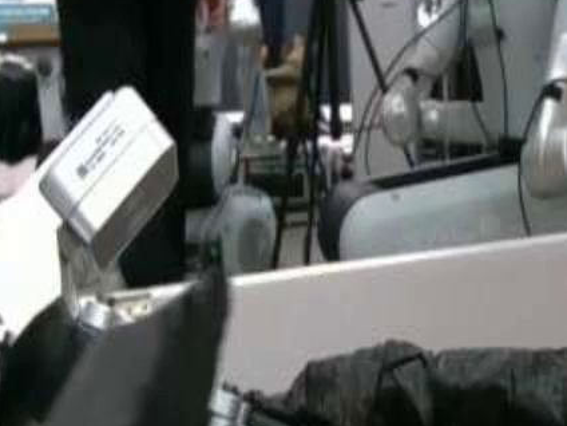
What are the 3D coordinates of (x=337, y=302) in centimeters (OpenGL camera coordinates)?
(6.0, -7.2, -69.4)

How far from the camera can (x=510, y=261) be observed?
71.1 centimetres

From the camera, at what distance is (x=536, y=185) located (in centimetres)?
104.0

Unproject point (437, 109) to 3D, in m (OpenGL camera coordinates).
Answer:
(0.380, 0.189, -1.577)

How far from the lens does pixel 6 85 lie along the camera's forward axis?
2750 millimetres

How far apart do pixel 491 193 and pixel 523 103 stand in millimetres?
160

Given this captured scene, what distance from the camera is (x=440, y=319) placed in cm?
71.3

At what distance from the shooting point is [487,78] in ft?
4.372

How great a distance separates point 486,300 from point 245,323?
10.76 inches

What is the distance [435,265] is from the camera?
704mm

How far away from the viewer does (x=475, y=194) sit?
1205mm

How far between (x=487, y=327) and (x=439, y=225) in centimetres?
48.0

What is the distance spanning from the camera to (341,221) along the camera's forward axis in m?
1.212

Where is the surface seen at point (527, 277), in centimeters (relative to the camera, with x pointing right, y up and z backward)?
(28.5, -5.5, -72.6)

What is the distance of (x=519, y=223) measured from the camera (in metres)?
1.205
